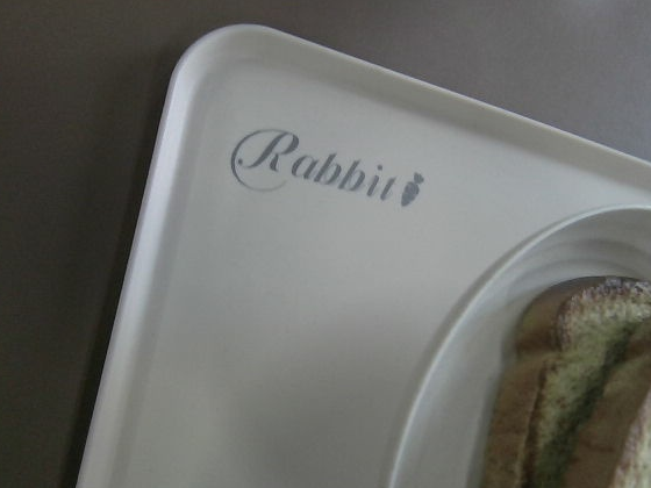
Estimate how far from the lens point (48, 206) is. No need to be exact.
I'd estimate 20 cm.
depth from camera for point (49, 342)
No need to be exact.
Point (49, 342) sits about 20 cm away.
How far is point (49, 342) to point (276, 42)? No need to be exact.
roughly 15 cm
